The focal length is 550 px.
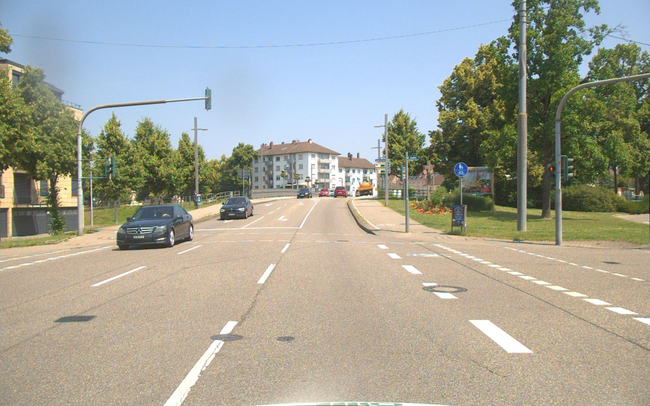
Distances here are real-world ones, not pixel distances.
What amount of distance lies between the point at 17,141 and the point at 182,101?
926cm

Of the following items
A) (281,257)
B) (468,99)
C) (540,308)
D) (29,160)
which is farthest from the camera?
(468,99)

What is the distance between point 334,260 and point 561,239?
11402 millimetres

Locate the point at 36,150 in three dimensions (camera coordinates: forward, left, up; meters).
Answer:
(28.67, 15.41, 2.45)

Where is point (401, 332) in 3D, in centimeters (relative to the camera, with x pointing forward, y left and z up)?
(666, -86, -154)

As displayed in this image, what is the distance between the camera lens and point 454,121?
5683 centimetres

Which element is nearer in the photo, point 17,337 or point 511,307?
point 17,337

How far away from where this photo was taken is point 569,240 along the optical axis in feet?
70.3

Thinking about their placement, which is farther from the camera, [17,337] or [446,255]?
[446,255]

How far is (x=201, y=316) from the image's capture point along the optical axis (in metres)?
7.40

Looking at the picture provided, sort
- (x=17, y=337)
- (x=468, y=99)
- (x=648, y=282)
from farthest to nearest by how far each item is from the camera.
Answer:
(x=468, y=99), (x=648, y=282), (x=17, y=337)

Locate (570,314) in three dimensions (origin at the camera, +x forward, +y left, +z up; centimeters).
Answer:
(760, -334, -153)

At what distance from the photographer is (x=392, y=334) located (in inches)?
257

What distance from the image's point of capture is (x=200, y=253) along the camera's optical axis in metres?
16.6

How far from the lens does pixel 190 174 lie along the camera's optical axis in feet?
176

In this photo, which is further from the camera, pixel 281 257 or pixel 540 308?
pixel 281 257

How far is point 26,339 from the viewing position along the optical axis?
6.36 meters

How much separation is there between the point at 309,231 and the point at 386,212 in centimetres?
1478

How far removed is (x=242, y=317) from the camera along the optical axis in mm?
7502

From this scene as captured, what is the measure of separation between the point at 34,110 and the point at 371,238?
71.6 ft

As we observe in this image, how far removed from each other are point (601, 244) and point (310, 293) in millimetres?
14729

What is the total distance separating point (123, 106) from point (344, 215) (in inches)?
767

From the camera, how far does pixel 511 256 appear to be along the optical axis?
52.7 ft
